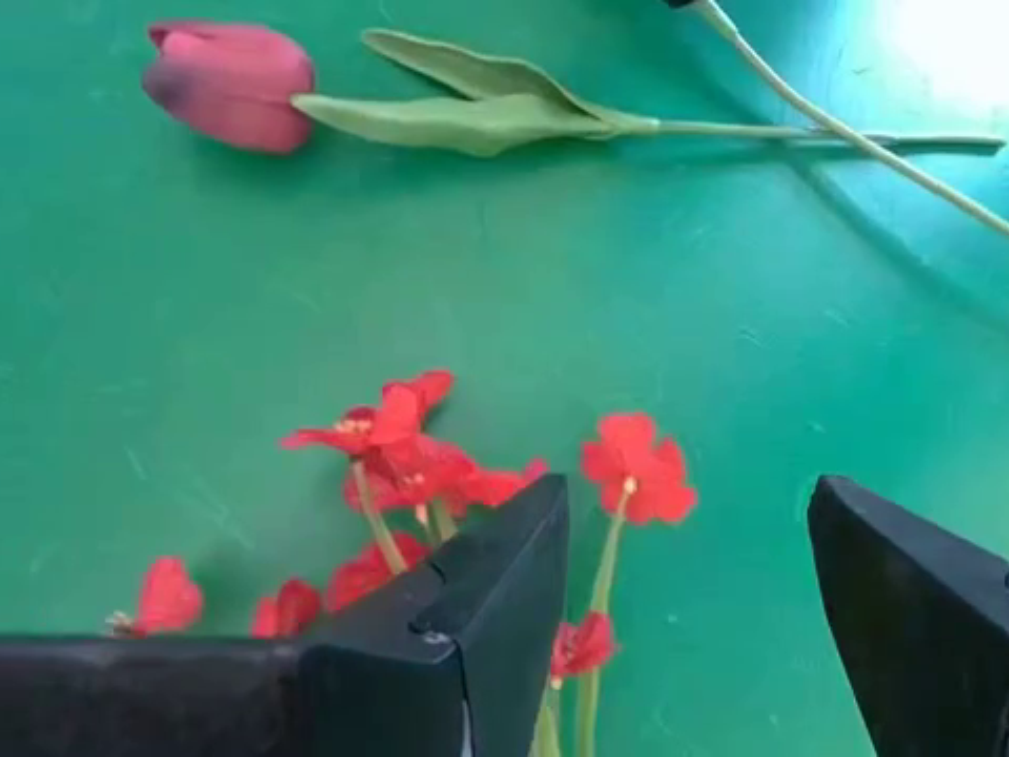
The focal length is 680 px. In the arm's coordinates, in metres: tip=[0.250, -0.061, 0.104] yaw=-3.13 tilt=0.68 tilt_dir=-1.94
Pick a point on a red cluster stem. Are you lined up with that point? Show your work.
Red cluster stem: pixel (402, 474)
Spot straight below the gripper: (536, 541)
Offset right in the picture ≈ -0.043 m
Offset up in the picture ≈ 0.018 m
Picture right, in the arm's axes = (cos(yaw), sin(yaw)) = (cos(-3.13), sin(-3.13)) = (-1.000, -0.012)
Picture up, in the arm's axes = (-sin(yaw), cos(yaw)) = (0.012, -1.000)
Move = offset right * picture right + offset up * picture up = -0.043 * (-1.000, -0.012) + 0.018 * (0.012, -1.000) = (0.043, -0.017) m
New position = tip + move = (0.250, -0.061) + (0.043, -0.017) = (0.293, -0.078) m
Distance to move = sqrt(0.043^2 + (-0.017)^2) = 0.046 m
Lined up (within 0.02 m)? 0.046 >= 0.02, so no
